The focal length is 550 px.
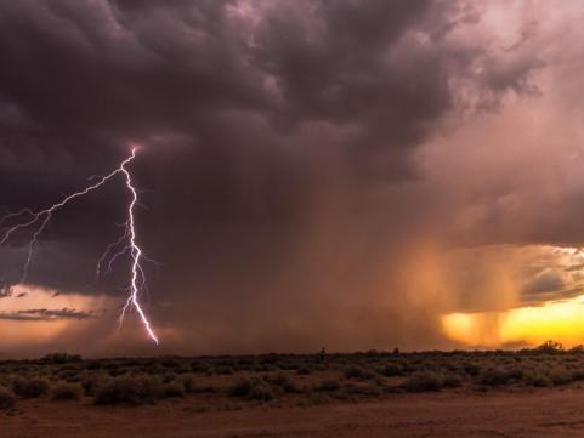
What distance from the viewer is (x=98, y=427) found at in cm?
2024

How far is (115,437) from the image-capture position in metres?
18.4

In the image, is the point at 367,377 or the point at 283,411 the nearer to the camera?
the point at 283,411

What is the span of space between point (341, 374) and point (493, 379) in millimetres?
10610

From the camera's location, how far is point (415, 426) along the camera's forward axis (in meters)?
19.2

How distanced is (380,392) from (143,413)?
40.2ft

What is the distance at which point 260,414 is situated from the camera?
74.1ft

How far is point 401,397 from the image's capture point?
27812 millimetres

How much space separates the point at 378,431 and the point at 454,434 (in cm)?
249

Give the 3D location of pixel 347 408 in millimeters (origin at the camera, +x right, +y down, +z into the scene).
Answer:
(2417, 8181, 23775)

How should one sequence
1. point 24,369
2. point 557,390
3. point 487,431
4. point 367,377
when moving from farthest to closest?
point 24,369 → point 367,377 → point 557,390 → point 487,431

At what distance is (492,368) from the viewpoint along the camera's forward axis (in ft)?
119

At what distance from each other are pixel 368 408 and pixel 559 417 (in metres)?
7.54

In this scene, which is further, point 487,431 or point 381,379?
point 381,379

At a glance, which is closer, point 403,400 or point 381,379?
point 403,400

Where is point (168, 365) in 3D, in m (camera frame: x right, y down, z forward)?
(-11.81, 14.05, 53.04)

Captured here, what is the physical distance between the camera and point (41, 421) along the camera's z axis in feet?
70.5

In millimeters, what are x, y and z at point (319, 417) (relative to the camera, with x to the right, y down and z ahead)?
(1084, 7692, 21290)

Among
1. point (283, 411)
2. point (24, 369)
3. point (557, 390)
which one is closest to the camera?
point (283, 411)

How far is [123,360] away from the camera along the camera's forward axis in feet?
228

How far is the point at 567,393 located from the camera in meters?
29.5

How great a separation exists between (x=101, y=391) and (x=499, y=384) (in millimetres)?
22729

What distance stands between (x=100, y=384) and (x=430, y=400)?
53.7 feet
